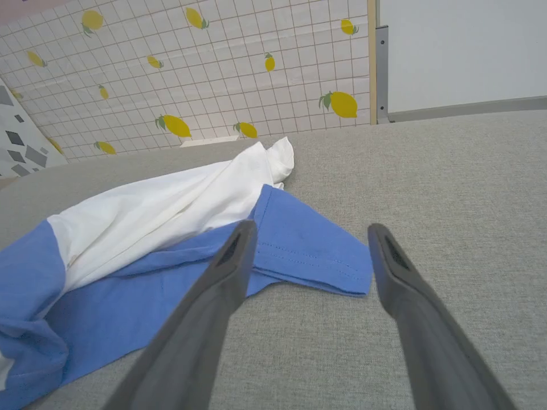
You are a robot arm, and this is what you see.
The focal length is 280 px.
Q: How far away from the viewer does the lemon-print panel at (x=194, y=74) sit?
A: Approx. 89.7cm.
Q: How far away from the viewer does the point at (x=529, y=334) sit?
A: Approx. 14.7cm.
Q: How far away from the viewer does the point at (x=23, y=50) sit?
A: Approx. 94.6cm.
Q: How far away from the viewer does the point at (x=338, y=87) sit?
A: Approx. 83.0cm.
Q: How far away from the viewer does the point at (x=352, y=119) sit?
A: Approx. 87.9cm.
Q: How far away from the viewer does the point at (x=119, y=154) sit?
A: Approx. 117.2cm.
